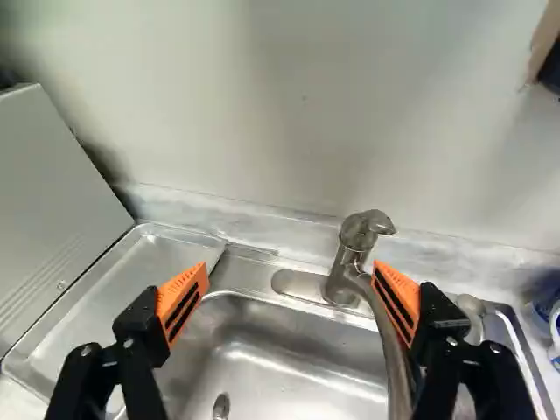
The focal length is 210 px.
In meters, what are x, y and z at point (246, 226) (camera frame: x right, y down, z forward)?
(-0.090, 0.015, 0.452)

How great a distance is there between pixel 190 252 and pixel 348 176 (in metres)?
0.369

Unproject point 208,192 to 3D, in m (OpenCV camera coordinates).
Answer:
(-0.168, -0.058, 0.442)

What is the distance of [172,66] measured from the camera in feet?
0.933

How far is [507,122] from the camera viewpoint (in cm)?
23.4

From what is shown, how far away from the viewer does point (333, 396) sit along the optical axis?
436 millimetres

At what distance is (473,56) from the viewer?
0.672 feet

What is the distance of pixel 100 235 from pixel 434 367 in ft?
1.798

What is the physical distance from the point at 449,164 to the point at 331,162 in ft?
0.529

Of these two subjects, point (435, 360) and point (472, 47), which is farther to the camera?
point (472, 47)

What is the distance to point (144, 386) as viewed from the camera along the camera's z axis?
85 millimetres

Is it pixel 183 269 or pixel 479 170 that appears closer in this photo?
pixel 479 170

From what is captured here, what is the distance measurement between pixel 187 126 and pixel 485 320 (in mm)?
608

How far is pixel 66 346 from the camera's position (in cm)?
32.9

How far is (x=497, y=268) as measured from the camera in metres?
0.355

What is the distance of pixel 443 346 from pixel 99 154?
0.629m

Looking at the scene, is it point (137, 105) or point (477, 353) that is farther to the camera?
point (137, 105)

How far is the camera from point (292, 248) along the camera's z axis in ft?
1.501

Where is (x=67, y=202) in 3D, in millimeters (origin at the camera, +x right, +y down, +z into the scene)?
(-377, -29, 349)

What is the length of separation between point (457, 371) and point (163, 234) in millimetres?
550

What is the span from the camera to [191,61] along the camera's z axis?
10.79 inches

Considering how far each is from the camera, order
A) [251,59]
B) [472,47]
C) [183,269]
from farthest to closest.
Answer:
1. [183,269]
2. [251,59]
3. [472,47]

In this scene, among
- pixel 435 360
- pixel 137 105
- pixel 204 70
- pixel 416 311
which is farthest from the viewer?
pixel 137 105
